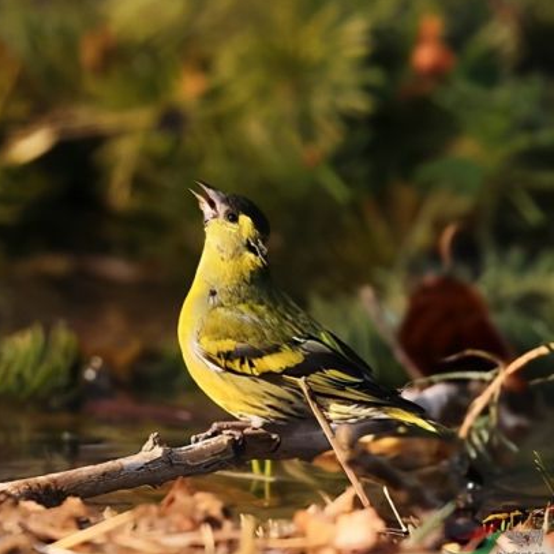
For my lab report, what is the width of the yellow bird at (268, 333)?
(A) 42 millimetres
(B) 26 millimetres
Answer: (A) 42 millimetres
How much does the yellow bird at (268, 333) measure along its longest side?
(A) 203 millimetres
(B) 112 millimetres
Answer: (B) 112 millimetres
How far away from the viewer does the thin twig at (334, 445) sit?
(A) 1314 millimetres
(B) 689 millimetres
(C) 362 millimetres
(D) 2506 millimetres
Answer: (B) 689 millimetres
